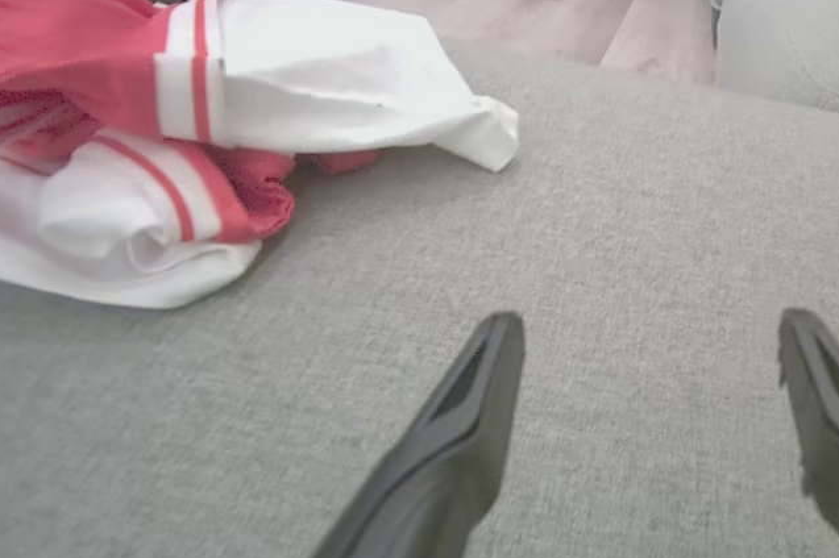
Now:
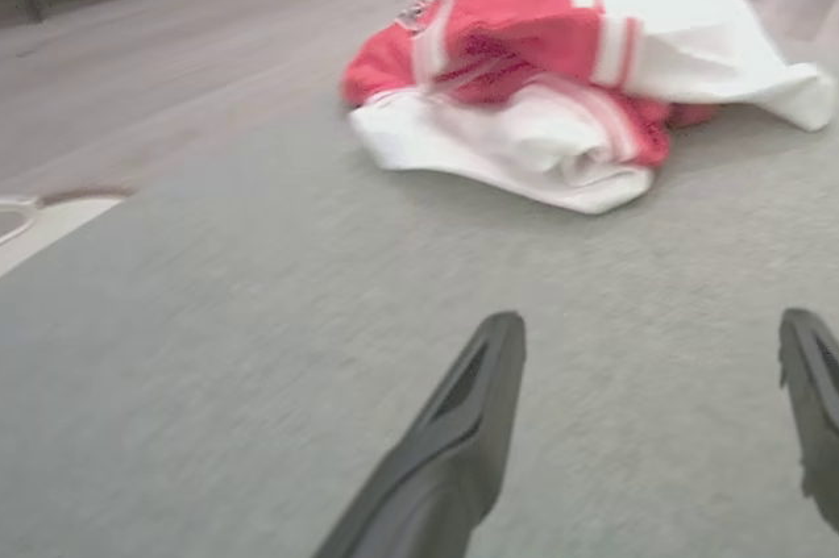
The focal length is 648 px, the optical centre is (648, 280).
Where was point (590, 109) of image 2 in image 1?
[156, 175]
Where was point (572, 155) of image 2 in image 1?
[127, 238]
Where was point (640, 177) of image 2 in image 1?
[235, 254]
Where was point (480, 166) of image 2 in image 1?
[10, 258]
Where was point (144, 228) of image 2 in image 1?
out of view
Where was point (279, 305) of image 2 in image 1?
out of view
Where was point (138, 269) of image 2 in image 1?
out of view
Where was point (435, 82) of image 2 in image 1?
out of view
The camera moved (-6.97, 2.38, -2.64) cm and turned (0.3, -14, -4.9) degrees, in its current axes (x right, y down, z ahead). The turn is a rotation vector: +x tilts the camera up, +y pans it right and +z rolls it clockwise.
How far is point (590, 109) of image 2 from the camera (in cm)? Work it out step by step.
Same point in image 1: (156, 175)
Lens distortion: too large to triangulate
Estimated depth ≈ 23.7 cm
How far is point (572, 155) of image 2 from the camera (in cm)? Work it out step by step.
Same point in image 1: (127, 238)
Lens distortion: too large to triangulate
Estimated depth ≈ 22.9 cm
